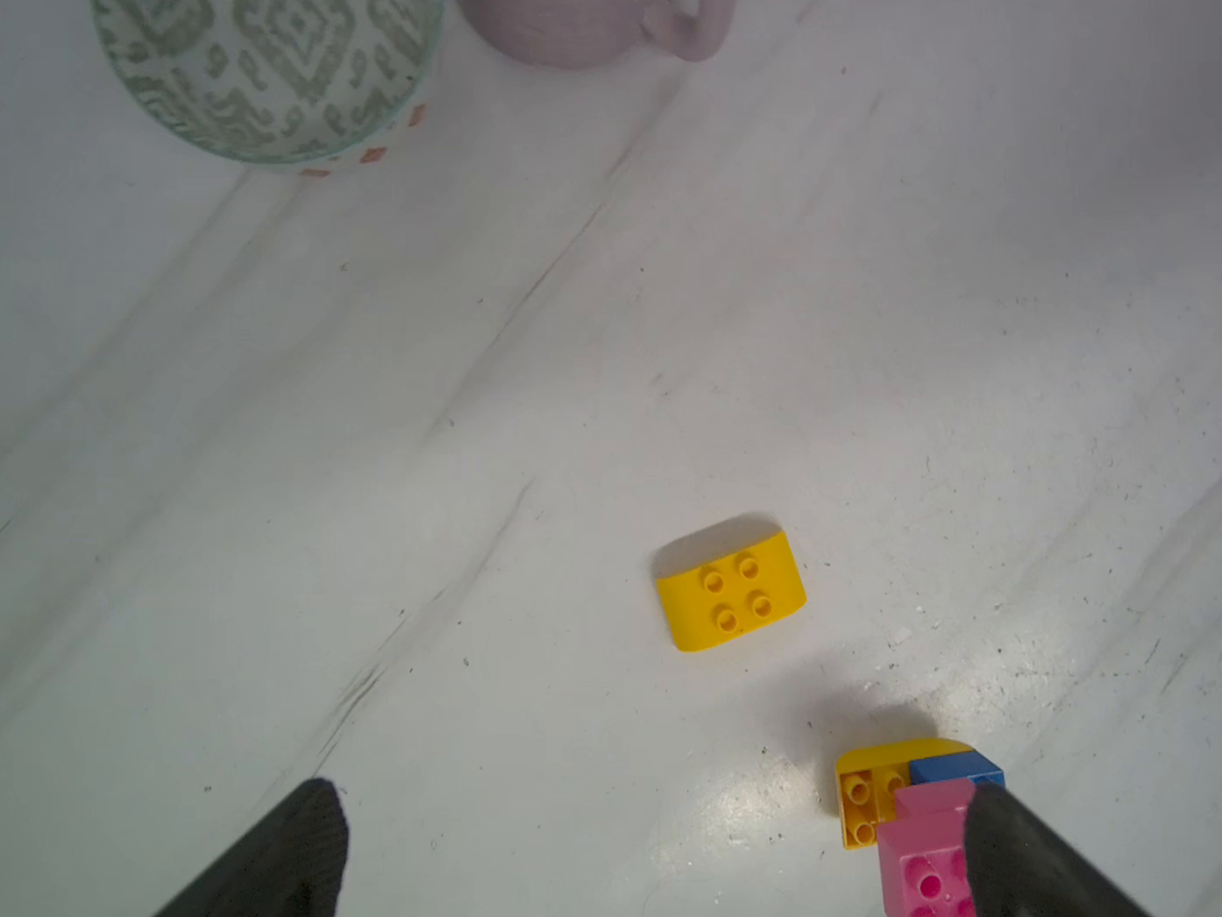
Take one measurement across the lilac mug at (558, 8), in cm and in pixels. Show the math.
Actual span ≈ 10.9 cm
Opposite edges: (462, 8), (734, 8)
Apparent span = 734 − 462 = 272 px
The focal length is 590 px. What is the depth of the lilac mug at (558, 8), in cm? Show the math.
Distance from the camera = focal length × actual span / apparent span = 590 × 10.9 / 272 = 23.6 cm
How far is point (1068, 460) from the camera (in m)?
0.279
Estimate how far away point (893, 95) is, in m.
0.273
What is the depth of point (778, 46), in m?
0.268
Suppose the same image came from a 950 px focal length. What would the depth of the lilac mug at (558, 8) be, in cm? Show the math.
Distance from the camera = focal length × actual span / apparent span = 950 × 10.9 / 272 = 38.1 cm
